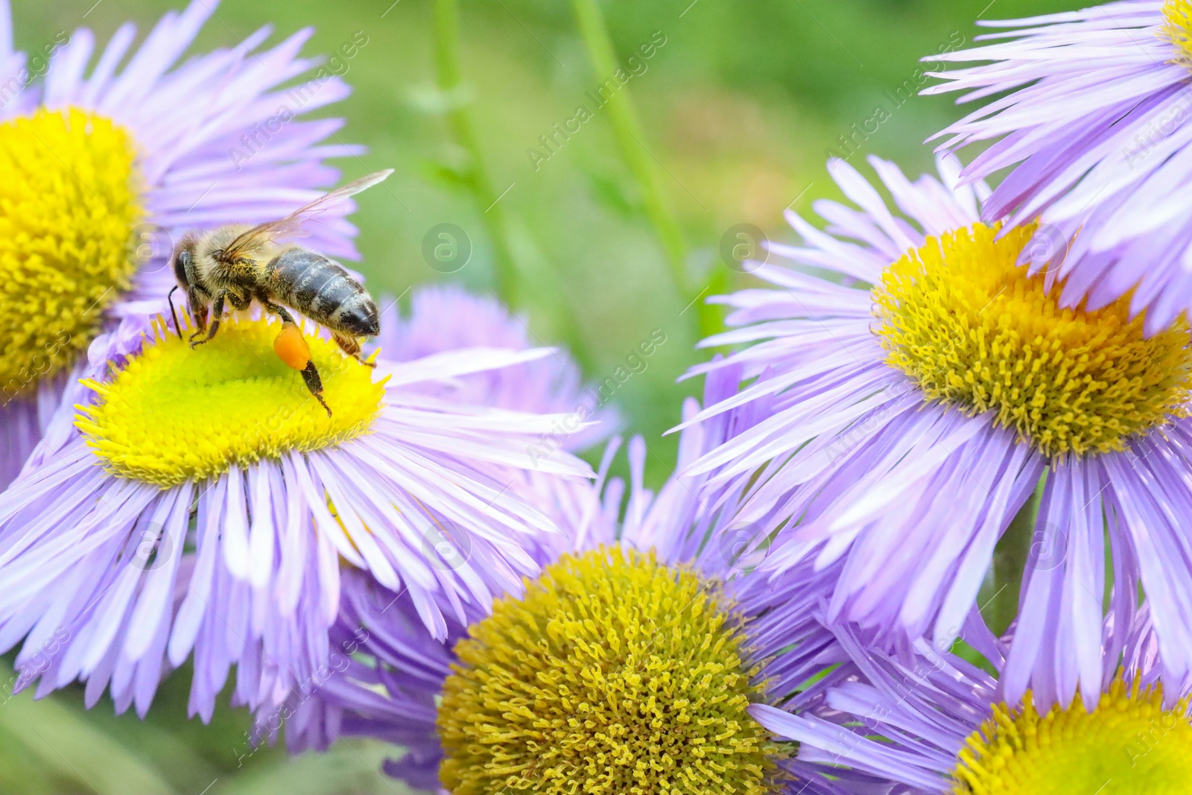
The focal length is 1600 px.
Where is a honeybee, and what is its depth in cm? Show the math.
Position in the image: (277, 282)
Opposite edges: (172, 258), (379, 314)
Size in the image = sqrt((379 - 172)**2 + (314 - 258)**2) = 214 px
Physical size ~ 1.3 cm
Distance from the camera = focal length * physical size / size in the image = 1600 * 1.3 / 214 = 9.7 cm
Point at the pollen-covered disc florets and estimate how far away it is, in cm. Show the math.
Position in the image: (223, 405)
Opposite edges: (75, 422), (383, 384)
Size in the image = sqrt((383 - 75)**2 + (422 - 384)**2) = 310 px
Physical size ~ 1.7 cm
Distance from the camera = focal length * physical size / size in the image = 1600 * 1.7 / 310 = 8.8 cm
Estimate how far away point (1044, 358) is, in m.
0.080
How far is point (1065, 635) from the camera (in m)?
0.076
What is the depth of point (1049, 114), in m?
0.080
